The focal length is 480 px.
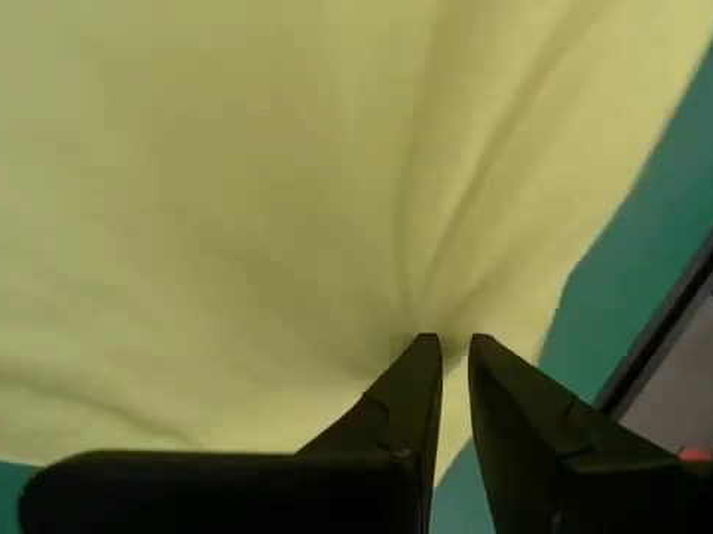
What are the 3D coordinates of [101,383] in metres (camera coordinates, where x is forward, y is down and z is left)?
(0.116, 0.027, 0.059)

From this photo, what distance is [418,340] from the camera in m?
0.10

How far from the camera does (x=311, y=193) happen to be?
0.379 feet

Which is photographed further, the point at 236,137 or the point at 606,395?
the point at 606,395

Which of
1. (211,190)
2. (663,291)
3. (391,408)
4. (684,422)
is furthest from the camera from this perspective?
(684,422)

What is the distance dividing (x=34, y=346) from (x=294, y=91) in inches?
3.14

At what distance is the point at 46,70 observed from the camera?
9.8 cm

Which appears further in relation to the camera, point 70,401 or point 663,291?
point 663,291

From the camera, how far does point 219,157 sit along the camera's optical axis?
0.11m

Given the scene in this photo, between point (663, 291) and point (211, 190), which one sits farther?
point (663, 291)

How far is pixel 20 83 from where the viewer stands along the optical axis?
9.8 centimetres

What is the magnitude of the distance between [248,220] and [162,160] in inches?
0.87

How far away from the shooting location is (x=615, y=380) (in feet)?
0.54

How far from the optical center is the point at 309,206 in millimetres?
117

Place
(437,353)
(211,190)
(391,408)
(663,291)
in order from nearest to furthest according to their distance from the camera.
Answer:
(391,408), (437,353), (211,190), (663,291)

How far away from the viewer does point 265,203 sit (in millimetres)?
115

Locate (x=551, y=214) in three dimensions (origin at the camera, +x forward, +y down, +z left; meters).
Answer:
(0.128, -0.015, -0.054)

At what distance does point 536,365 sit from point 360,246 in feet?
0.25

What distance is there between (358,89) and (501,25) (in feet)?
0.11

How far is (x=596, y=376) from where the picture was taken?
6.33 inches

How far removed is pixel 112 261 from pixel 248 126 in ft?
0.14

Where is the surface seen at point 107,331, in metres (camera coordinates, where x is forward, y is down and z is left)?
(0.114, 0.015, 0.057)

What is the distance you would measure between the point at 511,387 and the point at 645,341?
116 millimetres
